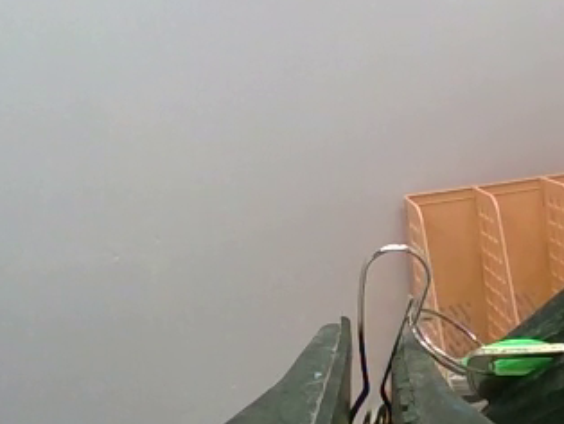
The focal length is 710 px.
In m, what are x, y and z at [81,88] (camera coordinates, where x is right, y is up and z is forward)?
(-0.170, 0.105, 0.643)

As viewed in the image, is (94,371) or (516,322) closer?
(94,371)

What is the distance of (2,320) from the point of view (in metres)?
0.623

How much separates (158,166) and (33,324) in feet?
0.578

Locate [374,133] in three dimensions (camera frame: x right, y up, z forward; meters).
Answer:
(0.101, 0.083, 0.762)

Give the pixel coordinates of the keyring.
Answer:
(385, 250)

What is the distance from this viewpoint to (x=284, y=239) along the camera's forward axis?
728mm

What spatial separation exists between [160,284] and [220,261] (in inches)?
2.40

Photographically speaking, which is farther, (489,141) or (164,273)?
(489,141)

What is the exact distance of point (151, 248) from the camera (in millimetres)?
673

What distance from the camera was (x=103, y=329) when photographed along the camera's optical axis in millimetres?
657

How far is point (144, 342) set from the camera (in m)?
0.672

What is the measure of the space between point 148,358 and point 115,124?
0.707 feet

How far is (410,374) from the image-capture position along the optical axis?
0.370 feet

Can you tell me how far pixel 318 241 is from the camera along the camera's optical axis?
29.31 inches

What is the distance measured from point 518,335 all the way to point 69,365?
57.0cm

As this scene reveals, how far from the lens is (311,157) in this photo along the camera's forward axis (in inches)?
28.92

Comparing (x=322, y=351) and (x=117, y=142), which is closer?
(x=322, y=351)
